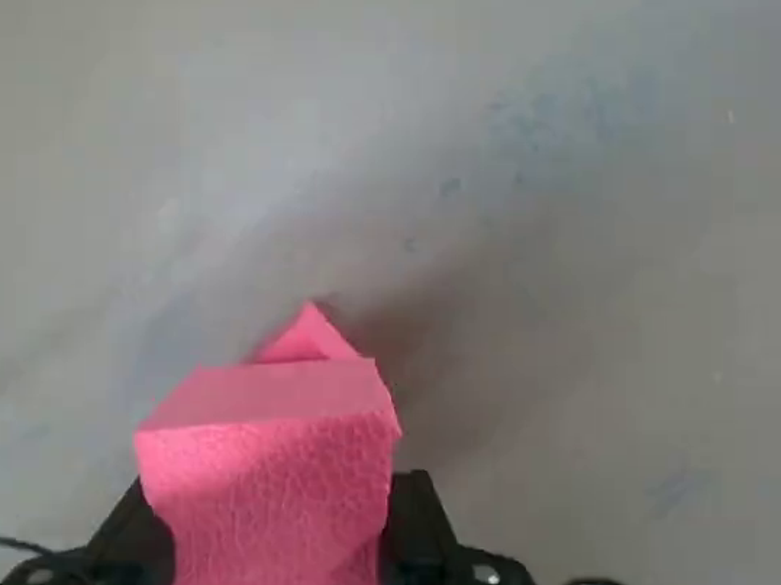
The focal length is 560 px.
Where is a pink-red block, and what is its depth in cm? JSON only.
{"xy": [264, 459], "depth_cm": 11.6}
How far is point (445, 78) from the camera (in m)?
0.246
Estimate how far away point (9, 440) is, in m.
0.275
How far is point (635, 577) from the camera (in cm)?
28.4
